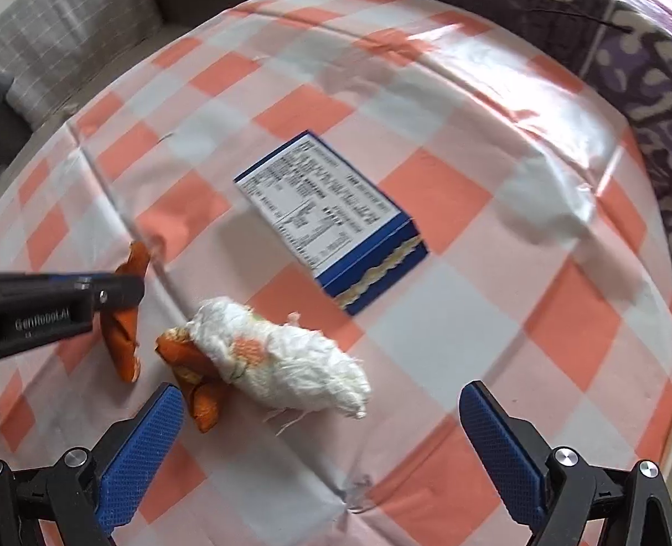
Question: Find the real distance, not the image one, between point x=170, y=192 and point x=285, y=249. Report lengths in mm. No need to be exact. Just the number.
Answer: 104

Question: How much farther off is point x=170, y=192 than point x=136, y=454 in mm? No need to be exact. Just the number.
Answer: 147

Question: Given point x=285, y=249 and point x=191, y=40, return the one closer to the camera.
Answer: point x=285, y=249

Question: How far away does point x=124, y=530 sit from the point where this was shot in mm? No need to be exact. Just the number.
Answer: 129

Question: How much farther into the scene does point x=264, y=198 lie than point x=357, y=431 in mm? No need to be exact. Just the number.
Answer: 34

